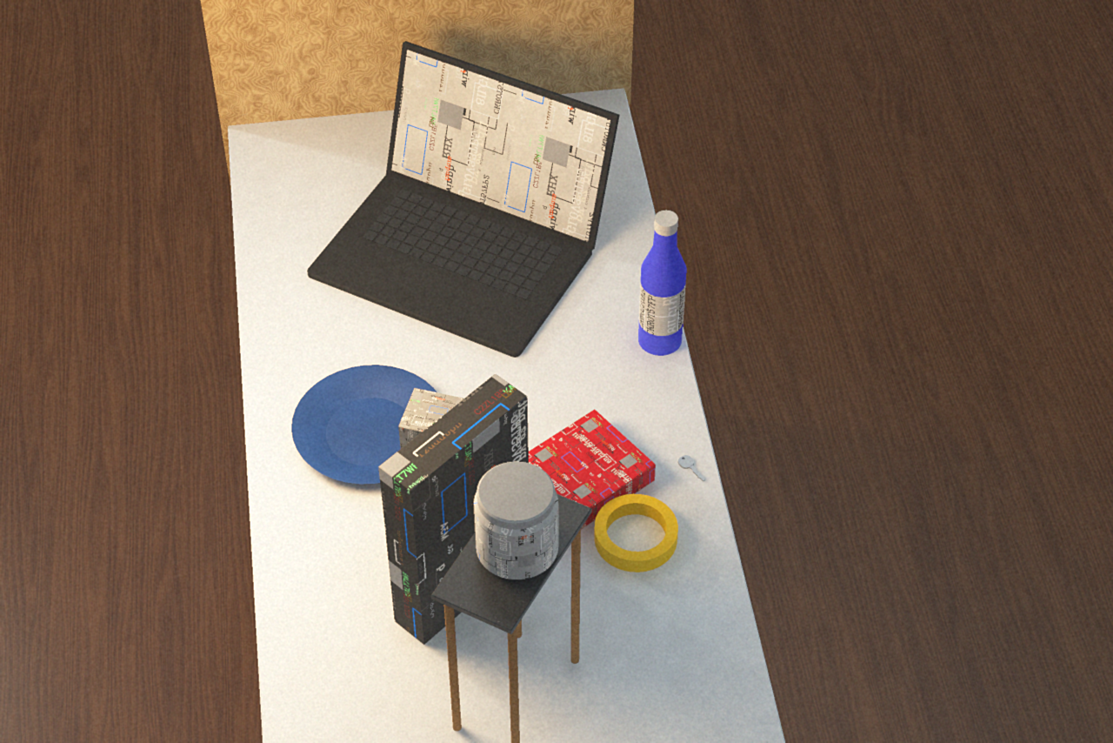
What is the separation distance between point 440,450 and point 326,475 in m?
0.38

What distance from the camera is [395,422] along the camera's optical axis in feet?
9.12

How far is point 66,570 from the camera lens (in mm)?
3565

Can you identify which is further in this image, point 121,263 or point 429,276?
point 121,263

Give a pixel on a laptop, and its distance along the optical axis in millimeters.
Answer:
(476, 203), 3036 millimeters

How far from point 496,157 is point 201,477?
1.01m

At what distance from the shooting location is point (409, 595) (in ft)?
8.20

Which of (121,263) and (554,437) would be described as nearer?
(554,437)

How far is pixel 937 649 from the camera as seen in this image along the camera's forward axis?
3.46 m

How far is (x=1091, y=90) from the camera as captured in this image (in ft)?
14.34

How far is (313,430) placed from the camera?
2.76 meters

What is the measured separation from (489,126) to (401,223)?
0.19 m

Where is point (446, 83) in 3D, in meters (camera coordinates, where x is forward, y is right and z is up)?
(2.976, -0.155, 0.405)

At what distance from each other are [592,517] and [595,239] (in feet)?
1.58

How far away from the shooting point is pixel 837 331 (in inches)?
154.53

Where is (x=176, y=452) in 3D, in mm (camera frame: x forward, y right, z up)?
(3734, -672, -144)

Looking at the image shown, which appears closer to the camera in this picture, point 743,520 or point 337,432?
point 337,432

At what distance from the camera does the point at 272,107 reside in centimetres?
315.7

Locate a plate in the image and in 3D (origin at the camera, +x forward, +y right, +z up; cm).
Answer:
(354,420), at (278.3, -26.7, -6.5)
